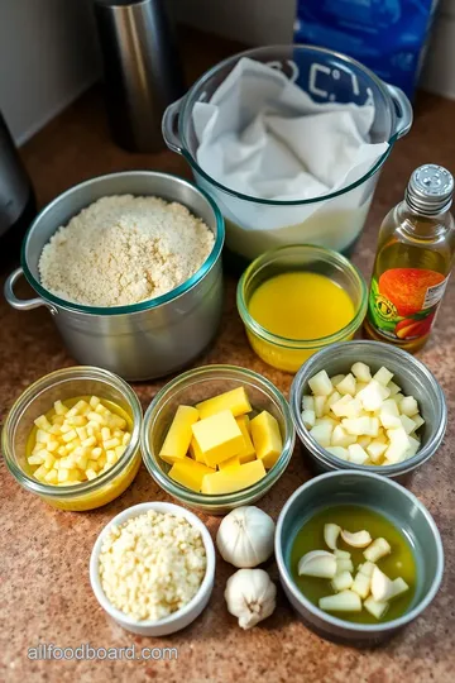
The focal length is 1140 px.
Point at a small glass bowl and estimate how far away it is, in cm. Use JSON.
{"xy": [192, 396], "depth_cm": 83.5}
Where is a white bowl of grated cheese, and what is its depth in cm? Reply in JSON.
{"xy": [153, 568], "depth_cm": 72.4}
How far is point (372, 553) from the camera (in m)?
0.744
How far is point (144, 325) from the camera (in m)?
0.807
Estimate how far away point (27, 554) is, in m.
0.779
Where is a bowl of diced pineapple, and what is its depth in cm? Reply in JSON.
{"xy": [368, 409], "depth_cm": 79.7}
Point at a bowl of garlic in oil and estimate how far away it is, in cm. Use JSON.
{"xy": [358, 555], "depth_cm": 74.8}
